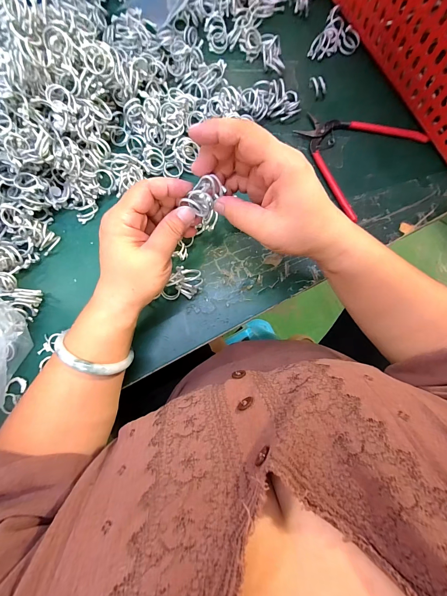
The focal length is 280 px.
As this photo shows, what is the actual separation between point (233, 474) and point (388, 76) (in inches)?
18.61

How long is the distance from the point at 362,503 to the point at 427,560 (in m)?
0.03

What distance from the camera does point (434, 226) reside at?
3.467 feet

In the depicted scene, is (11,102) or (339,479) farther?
(11,102)

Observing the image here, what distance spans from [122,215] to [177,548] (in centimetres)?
21.0

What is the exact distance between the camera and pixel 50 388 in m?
0.23

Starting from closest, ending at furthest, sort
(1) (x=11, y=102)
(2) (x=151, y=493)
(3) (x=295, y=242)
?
(2) (x=151, y=493)
(3) (x=295, y=242)
(1) (x=11, y=102)

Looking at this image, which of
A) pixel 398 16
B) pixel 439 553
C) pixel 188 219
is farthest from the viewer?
pixel 398 16

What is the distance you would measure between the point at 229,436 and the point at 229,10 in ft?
1.62

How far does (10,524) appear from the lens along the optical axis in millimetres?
183

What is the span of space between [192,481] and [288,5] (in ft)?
1.83

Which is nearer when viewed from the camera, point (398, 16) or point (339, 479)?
point (339, 479)

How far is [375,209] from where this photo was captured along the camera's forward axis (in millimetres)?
336

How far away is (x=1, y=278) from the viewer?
294 mm

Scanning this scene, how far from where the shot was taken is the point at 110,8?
37.9 cm

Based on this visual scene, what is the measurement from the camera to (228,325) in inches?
12.38

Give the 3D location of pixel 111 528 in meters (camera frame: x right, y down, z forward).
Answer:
(-0.062, 0.129, 0.154)

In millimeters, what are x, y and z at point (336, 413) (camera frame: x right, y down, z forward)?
(72, 73, 175)

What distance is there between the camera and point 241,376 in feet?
0.78

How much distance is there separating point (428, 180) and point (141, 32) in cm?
39.3

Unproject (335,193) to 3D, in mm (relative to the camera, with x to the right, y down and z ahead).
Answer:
(135, -126, 332)

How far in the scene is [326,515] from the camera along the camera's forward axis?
0.460 feet

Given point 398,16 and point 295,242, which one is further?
point 398,16
